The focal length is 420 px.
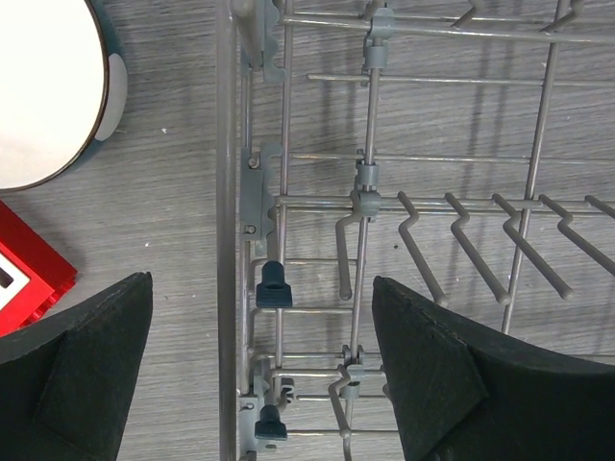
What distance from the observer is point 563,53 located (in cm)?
25.2

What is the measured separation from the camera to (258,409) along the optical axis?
17.3 centimetres

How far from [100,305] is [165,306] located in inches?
6.94

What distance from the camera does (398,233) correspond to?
0.892ft

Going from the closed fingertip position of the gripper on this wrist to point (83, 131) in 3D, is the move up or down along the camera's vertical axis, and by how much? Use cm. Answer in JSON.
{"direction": "up", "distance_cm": 6.4}

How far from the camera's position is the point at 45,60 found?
0.561ft

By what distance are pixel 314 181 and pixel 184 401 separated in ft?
0.60

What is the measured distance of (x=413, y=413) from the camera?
11.0cm

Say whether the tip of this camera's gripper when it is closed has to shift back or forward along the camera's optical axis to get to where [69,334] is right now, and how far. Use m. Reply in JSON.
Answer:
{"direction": "back", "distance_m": 0.064}

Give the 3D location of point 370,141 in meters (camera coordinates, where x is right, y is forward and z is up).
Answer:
(0.032, 0.217, 0.045)

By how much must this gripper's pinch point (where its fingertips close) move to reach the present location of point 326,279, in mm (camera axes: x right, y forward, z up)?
(28, 127, -13)

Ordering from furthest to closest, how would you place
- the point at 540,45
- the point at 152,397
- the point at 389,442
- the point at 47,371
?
the point at 389,442 → the point at 152,397 → the point at 540,45 → the point at 47,371

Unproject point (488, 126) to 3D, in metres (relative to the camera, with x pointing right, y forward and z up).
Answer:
(0.107, 0.259, 0.062)

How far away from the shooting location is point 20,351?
7.3 cm

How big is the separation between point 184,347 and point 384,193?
0.554 feet

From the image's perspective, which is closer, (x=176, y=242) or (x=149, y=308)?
(x=149, y=308)

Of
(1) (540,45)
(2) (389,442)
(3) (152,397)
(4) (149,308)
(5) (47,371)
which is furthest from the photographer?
(2) (389,442)

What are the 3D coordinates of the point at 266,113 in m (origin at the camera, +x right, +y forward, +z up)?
(-0.025, 0.245, 0.069)

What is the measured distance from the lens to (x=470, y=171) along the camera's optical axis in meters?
0.27

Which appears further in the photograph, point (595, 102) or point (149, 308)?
point (595, 102)

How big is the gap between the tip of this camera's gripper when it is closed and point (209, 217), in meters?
0.12

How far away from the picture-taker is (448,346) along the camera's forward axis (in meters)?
0.09

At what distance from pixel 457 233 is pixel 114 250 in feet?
0.72

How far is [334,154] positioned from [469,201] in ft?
0.30

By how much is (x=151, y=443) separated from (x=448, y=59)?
0.33m

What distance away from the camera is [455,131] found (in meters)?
0.26
